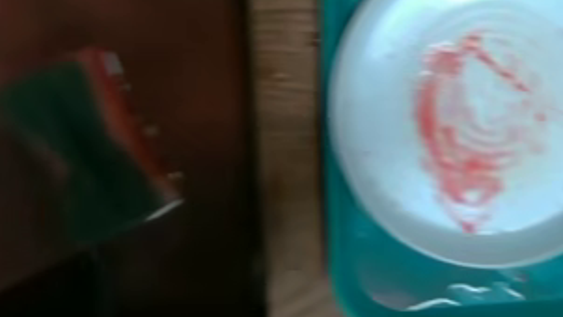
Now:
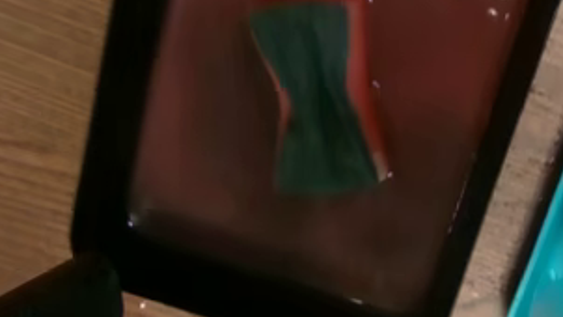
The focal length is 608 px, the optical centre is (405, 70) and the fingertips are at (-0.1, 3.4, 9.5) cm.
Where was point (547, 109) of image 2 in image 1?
[298, 90]
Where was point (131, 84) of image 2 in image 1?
out of view
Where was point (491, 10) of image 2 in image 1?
[212, 21]
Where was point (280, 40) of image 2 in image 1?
[31, 112]
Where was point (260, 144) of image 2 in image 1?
[45, 215]
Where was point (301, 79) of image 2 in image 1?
[57, 137]
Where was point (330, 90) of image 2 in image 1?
[89, 136]
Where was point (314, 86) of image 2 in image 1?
[70, 138]
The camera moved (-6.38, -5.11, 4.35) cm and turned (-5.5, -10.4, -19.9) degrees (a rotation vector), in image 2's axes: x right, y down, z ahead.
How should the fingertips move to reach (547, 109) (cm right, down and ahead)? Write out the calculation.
Same point in image 1: (298, 90)
Lens distortion: small
Without the rotation = (298, 90) rotated by (5.5, 10.4, 19.9) degrees = (417, 14)
Parallax in x = 417 - 547 = -130 px
Pixels from centre = 417 - 405 = 12 px
Depth = (focal length * move right - pixels from centre * move ahead) / parallax = (608 * (-6.38) - 12 * 4.35) / (-130) = (-3879.04 - 52.2) / (-130) = -3931.24 / (-130) = 30.2 cm
Right of the camera = (x - centre x) * depth / focal length = (547 - 405) * 30.2 / 608 = 7.1 cm
Down from the camera = (y - centre y) * depth / focal length = (109 - 70) * 30.2 / 608 = 1.9 cm
Offset = (right, down, depth) - fingertips = (7.1, 1.9, 30.2) - (-0.1, 3.4, 9.5) = (7.2, -1.5, 20.7) cm
Would closing now pinch that exact spot? no
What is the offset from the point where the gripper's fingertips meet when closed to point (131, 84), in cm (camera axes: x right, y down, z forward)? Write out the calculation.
Same point in image 1: out of view, so can't triangulate
Depth: about 30.1 cm
Right of the camera = (x - centre x) * depth / focal length = (131 - 405) * 30.1 / 608 = -13.6 cm
Down from the camera = (y - centre y) * depth / focal length = (84 - 70) * 30.1 / 608 = 0.7 cm
Offset = (right, down, depth) - fingertips = (-13.6, 0.7, 30.1) - (-0.1, 3.4, 9.5) = (-13.5, -2.7, 20.6) cm
Would closing now pinch that exact spot? no
